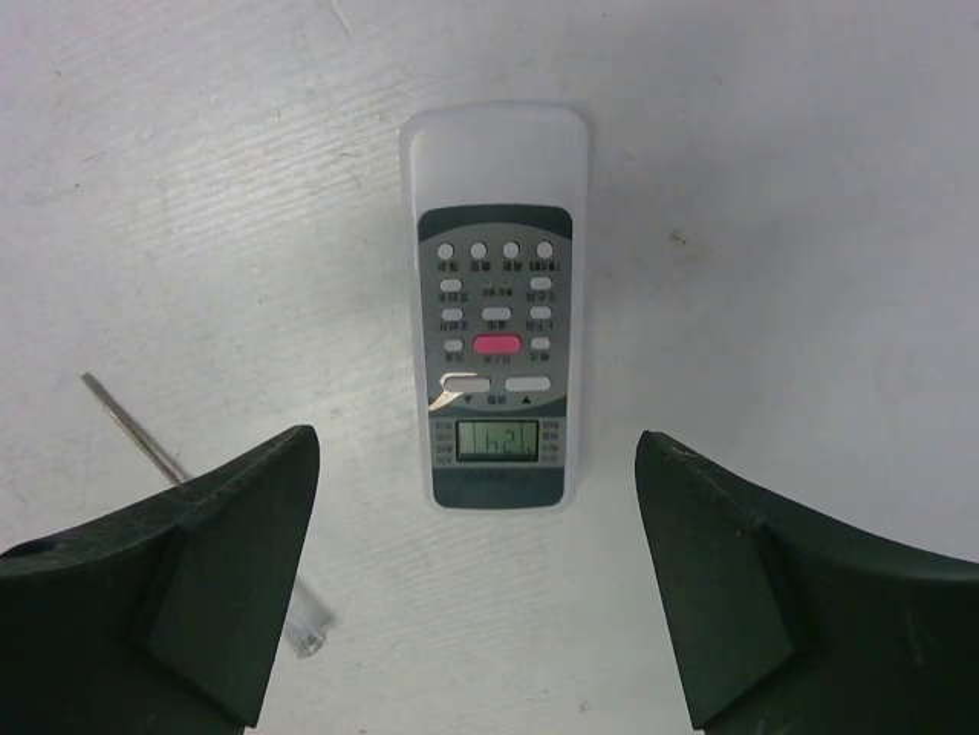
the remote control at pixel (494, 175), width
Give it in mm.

Around 52 mm, I'd say.

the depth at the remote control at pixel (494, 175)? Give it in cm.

About 17.1 cm.

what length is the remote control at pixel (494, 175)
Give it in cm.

Somewhere around 12.9 cm.

